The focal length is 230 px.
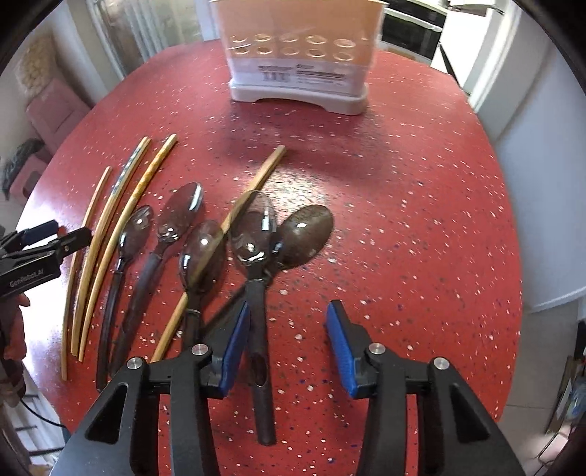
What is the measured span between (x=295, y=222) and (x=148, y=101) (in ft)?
1.043

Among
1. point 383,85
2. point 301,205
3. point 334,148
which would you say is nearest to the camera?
point 301,205

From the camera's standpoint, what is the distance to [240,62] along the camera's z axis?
0.169 m

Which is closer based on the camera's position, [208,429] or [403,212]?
[208,429]

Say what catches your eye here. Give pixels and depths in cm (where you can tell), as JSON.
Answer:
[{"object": "spoon handle", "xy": [261, 352], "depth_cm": 11.9}, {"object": "holder", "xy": [299, 55]}]

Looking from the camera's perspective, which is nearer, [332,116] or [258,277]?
[258,277]

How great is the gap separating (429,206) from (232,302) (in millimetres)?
171

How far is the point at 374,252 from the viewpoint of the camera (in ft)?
0.483

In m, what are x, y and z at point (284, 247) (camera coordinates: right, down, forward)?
(-0.002, -0.002, 0.144)

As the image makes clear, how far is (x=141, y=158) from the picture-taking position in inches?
7.42

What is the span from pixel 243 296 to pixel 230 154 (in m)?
0.125

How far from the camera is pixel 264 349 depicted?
12.1cm

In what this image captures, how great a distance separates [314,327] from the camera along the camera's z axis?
13.2 cm

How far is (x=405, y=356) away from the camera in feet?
0.398

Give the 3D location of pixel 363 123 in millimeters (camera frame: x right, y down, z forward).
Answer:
(80, -131, 197)

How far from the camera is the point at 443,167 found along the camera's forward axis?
17.6cm

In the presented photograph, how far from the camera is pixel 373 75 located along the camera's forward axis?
246 millimetres

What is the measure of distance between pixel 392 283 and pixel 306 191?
3.59 inches
